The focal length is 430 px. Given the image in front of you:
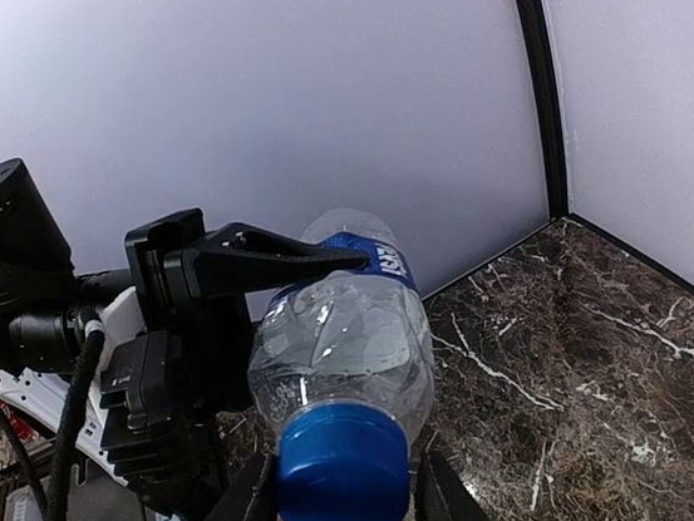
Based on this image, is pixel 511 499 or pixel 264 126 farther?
pixel 264 126

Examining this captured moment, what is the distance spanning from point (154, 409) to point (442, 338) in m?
0.550

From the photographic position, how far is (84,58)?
0.392m

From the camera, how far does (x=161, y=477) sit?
10.7 cm

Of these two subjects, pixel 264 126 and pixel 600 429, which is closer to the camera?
pixel 600 429

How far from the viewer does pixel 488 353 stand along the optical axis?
562 millimetres

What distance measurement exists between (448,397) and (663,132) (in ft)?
1.535

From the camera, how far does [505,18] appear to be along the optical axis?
0.562 m

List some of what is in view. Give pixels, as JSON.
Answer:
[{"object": "clear bottle", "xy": [347, 339]}]

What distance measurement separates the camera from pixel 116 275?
19.6 cm

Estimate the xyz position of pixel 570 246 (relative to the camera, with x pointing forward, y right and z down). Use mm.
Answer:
(658, 376, -22)

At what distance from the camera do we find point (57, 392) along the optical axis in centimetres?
39.0

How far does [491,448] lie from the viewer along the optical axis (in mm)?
453

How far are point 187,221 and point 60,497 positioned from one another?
0.134 m

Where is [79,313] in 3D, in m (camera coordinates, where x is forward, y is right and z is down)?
(0.186, -0.133, 0.027)

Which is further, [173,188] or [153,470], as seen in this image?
[173,188]

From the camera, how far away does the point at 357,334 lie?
0.130m

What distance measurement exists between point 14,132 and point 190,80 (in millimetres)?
230
